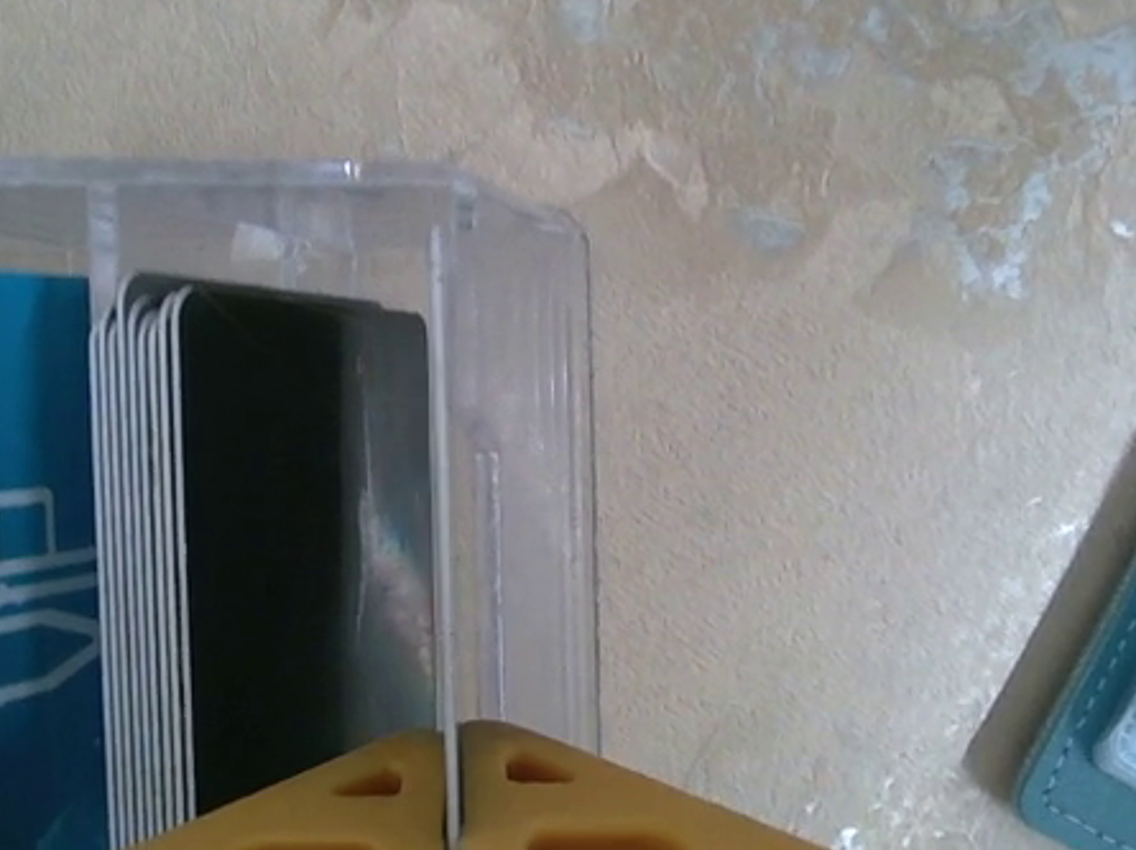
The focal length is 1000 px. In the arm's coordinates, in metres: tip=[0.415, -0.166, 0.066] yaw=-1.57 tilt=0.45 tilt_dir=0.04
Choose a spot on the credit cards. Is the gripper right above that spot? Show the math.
Credit cards: at (299, 539)
Going straight down, the gripper lands at: (452, 652)
Error right in the picture ≈ -0.015 m
Error up in the picture ≈ 0.020 m
Picture right, in the arm's axes = (cos(yaw), sin(yaw)) = (cos(-1.57), sin(-1.57)) = (0.001, -1.000)
Picture up, in the arm's axes = (-sin(yaw), cos(yaw)) = (1.000, 0.001)
Move = error right × picture right + error up × picture up = -0.015 × (0.001, -1.000) + 0.020 × (1.000, 0.001) = (0.020, 0.015) m
New position = tip + move = (0.415, -0.166) + (0.020, 0.015) = (0.435, -0.151) m
Length of the move = √(0.020² + 0.015²) = 0.025 m
Lined up (within 0.02 m)? 0.025 ≥ 0.02, so no
